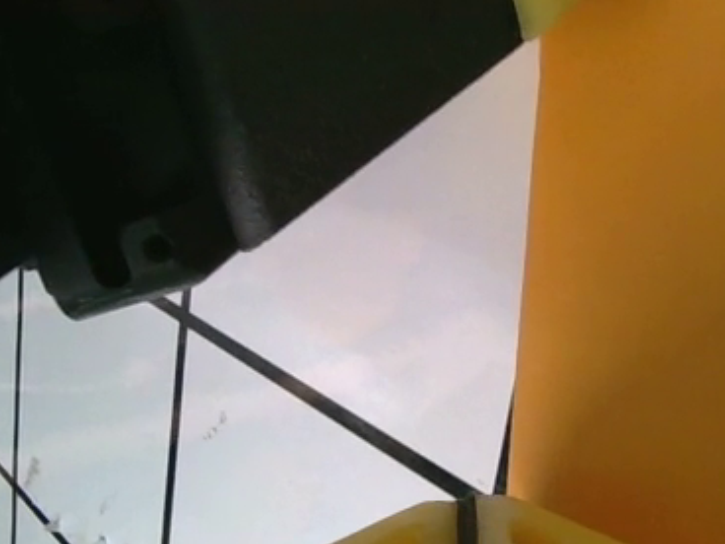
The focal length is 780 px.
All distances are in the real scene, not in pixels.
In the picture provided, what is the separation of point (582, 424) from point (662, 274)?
2.7 centimetres

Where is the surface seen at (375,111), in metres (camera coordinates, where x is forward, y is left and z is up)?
(0.075, -0.001, 0.015)

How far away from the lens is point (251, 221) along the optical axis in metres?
0.08

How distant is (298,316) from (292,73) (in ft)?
0.32

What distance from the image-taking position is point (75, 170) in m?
0.08

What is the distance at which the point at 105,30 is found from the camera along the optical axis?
0.238ft

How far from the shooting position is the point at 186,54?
0.234 feet

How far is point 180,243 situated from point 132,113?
0.043ft

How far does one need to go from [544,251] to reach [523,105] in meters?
0.02

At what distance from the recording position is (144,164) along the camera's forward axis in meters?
0.08

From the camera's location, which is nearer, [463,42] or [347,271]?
[463,42]

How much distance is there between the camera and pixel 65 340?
251mm

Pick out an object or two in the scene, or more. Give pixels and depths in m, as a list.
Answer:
- flat orange panel [708, 229]: 0.099 m

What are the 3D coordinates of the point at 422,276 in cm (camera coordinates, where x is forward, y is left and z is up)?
(13.8, -1.1, -0.1)

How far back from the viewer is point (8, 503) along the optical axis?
0.30 metres

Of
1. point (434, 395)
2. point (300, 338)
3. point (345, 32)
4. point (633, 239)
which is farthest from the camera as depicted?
point (300, 338)

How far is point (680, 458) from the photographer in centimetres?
10.5
